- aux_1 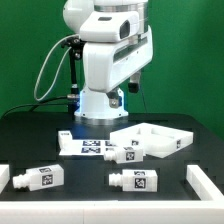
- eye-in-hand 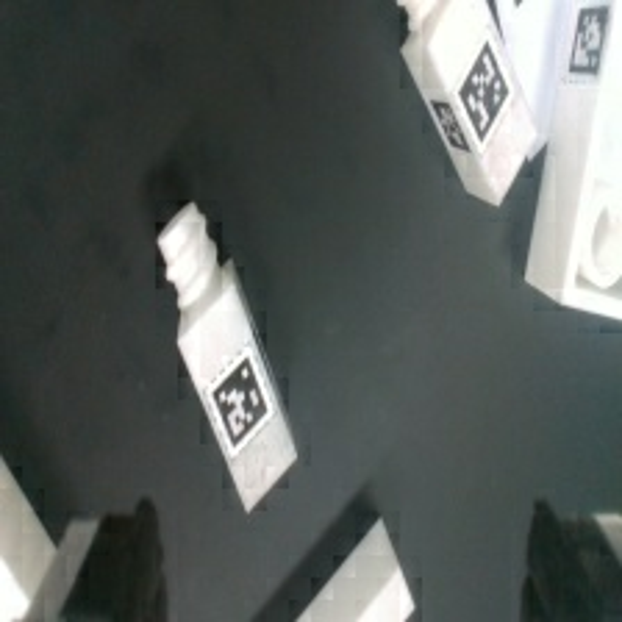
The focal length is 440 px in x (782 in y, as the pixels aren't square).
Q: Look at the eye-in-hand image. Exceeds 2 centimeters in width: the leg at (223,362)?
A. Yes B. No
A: A
